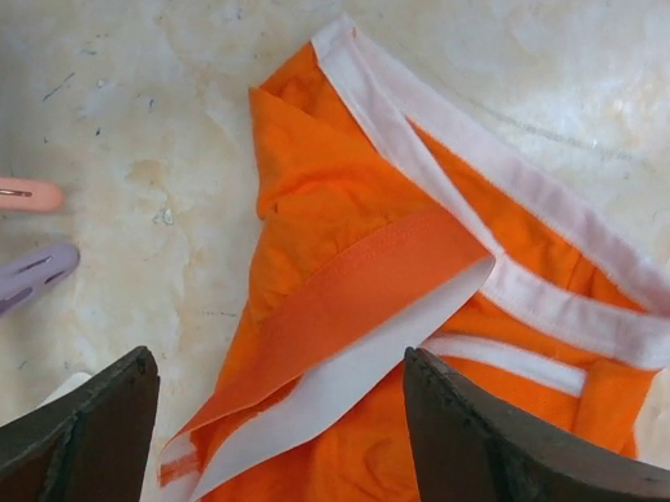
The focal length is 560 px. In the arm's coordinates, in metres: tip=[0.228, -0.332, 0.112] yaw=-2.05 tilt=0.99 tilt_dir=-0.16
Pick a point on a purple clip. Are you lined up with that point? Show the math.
Purple clip: at (4, 288)
Going straight down, the gripper lands at: (347, 352)
Offset right in the picture ≈ -0.164 m
Offset up in the picture ≈ 0.024 m
Picture right, in the arm's axes = (cos(yaw), sin(yaw)) = (cos(-2.05), sin(-2.05)) = (-0.461, -0.887)
Picture up, in the arm's axes = (-sin(yaw), cos(yaw)) = (0.887, -0.461)
Move = offset right · picture right + offset up · picture up = -0.164 · (-0.461, -0.887) + 0.024 · (0.887, -0.461) = (0.097, 0.134) m
New position = tip + move = (0.228, -0.332) + (0.097, 0.134) = (0.325, -0.198) m
Distance to move = √(0.097² + 0.134²) = 0.165 m
Lined up (within 0.02 m)? 0.165 ≥ 0.02, so no
